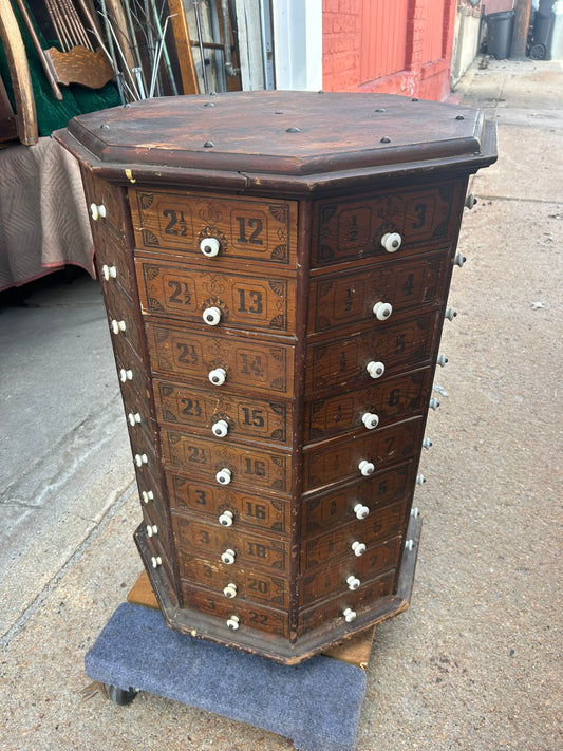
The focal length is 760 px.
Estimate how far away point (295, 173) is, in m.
0.942
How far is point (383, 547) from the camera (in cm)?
138.1
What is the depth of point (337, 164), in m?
0.959
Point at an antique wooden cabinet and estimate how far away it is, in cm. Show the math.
Location: (276, 345)
Opposite edges: (276, 658), (280, 92)
Span in the image = √((280 - 276)² + (658 - 92)²) = 566 px
True span ≈ 84.7 cm
Distance = focal length × true span / span in the image = 760 × 84.7 / 566 = 113.7 cm
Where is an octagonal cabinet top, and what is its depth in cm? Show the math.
Location: (279, 138)
Opposite edges: (60, 142), (494, 138)
Span in the image = √((494 - 60)² + (142 - 138)²) = 434 px
True span ≈ 59.5 cm
Distance = focal length × true span / span in the image = 760 × 59.5 / 434 = 104.2 cm
